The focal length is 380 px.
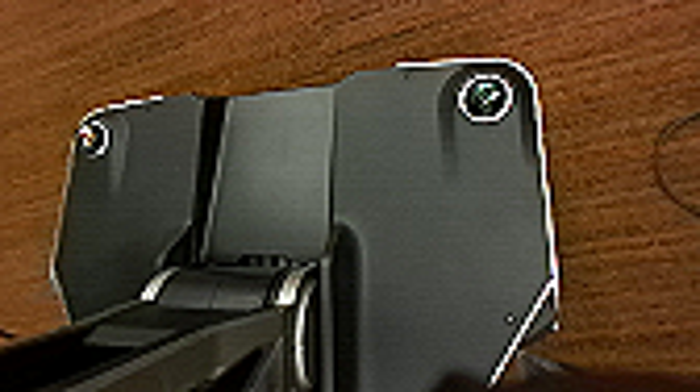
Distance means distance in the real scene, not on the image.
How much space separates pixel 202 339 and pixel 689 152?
2.275ft

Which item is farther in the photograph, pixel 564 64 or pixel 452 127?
pixel 564 64

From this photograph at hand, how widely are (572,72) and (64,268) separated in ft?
2.710

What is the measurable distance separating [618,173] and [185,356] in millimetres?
642

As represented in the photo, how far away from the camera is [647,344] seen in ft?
1.832

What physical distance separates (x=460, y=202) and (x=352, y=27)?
0.461 m

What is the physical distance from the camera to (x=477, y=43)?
24.42 inches

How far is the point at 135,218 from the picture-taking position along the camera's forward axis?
0.508 m

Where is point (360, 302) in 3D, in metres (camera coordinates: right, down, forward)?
(0.012, 0.110, 0.388)

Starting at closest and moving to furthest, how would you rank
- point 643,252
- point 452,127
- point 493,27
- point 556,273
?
point 556,273
point 452,127
point 643,252
point 493,27

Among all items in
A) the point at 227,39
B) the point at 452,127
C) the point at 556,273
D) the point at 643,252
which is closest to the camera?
the point at 556,273

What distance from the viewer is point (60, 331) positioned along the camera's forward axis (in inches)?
10.67

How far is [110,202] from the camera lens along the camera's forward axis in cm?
52.3

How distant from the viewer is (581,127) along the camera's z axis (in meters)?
0.605

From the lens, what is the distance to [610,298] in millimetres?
574

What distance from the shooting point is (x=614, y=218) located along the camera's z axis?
582 mm

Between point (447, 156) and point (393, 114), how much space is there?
0.257 ft

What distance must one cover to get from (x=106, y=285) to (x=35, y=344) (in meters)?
0.296

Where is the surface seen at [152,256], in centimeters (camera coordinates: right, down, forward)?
(-25.8, 7.9, 49.3)

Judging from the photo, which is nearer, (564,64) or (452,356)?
(452,356)

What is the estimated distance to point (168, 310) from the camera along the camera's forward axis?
328mm

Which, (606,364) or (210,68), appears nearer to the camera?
(606,364)

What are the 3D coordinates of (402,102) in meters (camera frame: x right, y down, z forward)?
(0.060, -0.107, 0.429)
